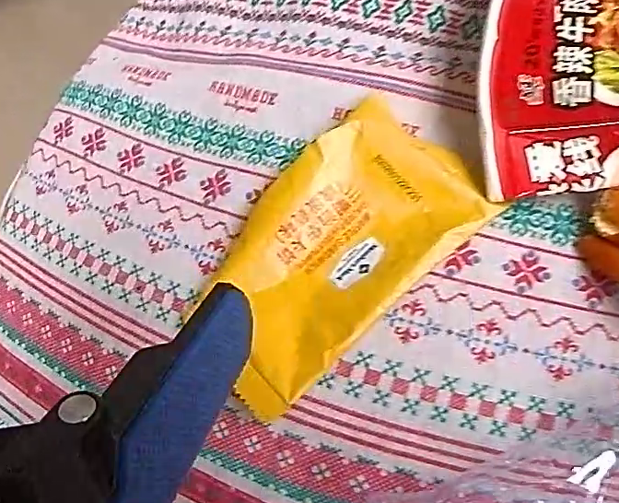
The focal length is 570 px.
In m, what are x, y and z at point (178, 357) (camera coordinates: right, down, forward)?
(-0.023, 0.018, 0.095)

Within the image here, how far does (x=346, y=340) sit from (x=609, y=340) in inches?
3.89

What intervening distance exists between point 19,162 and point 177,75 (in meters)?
0.480

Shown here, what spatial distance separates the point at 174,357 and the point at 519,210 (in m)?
0.170

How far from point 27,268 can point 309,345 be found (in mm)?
162

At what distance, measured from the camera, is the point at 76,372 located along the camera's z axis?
24.7cm

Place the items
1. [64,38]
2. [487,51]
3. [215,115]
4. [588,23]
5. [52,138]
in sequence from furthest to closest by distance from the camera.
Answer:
1. [64,38]
2. [52,138]
3. [215,115]
4. [487,51]
5. [588,23]

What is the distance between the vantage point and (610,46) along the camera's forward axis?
18.1cm

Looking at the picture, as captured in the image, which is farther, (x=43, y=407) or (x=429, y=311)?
(x=43, y=407)

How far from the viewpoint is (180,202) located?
26.3 centimetres

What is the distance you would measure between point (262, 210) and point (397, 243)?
5.5cm

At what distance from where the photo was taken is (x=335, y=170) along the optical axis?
8.91 inches

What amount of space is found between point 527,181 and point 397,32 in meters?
0.107

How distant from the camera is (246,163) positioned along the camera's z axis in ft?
0.849

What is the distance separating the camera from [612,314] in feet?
0.641

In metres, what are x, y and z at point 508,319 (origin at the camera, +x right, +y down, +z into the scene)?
(0.074, 0.027, 0.207)

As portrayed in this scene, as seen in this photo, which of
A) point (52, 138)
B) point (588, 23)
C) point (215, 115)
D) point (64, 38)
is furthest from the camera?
point (64, 38)

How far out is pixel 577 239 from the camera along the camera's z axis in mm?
210

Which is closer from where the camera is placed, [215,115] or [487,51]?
[487,51]

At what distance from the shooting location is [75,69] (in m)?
0.692

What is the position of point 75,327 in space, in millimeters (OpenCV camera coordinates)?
(-113, 40, 255)

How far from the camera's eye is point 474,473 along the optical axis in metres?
0.193
